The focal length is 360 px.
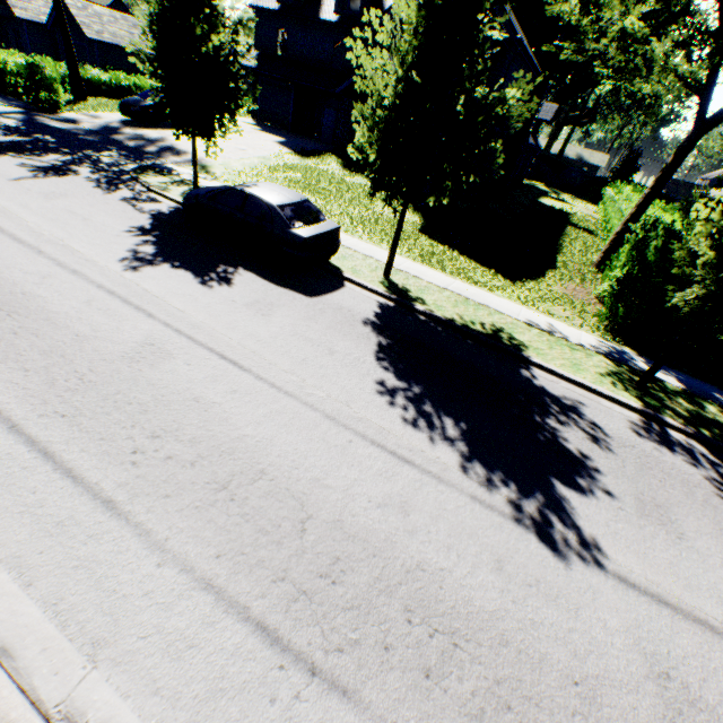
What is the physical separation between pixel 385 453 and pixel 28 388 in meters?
5.00

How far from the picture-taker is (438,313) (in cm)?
952

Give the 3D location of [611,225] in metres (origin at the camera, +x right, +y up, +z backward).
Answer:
(13.30, 7.24, -19.22)

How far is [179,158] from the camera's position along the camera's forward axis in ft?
56.2

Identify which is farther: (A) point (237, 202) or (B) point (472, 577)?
(A) point (237, 202)

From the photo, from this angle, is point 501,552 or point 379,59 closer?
point 501,552

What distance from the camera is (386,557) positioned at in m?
4.12

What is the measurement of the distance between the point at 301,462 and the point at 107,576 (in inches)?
89.2

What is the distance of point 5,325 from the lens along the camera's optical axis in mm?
5758

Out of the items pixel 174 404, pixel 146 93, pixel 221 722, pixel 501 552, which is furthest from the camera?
pixel 146 93

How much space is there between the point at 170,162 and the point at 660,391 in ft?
66.5

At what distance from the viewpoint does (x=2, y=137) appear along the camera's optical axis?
13836mm

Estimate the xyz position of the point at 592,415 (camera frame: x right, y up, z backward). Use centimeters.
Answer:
(476, -111, -745)

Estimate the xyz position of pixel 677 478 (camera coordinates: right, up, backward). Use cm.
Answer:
(560, -207, -641)

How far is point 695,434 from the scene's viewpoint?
7.54m

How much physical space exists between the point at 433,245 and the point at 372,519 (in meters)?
12.4

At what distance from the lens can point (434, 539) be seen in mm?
4430

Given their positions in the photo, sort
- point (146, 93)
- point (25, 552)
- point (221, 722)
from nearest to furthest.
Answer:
1. point (221, 722)
2. point (25, 552)
3. point (146, 93)

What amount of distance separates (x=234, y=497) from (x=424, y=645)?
2535 mm

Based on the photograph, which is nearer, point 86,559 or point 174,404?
point 86,559

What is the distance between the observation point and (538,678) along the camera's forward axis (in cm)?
350

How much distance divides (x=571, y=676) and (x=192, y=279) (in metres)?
9.07

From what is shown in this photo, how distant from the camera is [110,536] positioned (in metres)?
3.69
